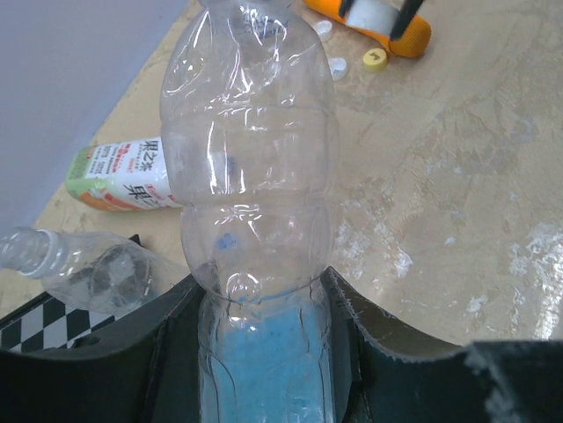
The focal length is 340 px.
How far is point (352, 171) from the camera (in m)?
0.385
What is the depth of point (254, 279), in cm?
9.0
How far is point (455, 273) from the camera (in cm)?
30.4
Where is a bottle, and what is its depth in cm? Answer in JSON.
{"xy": [100, 272], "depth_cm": 23.9}
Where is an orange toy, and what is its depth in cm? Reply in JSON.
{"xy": [411, 46], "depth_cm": 39.7}
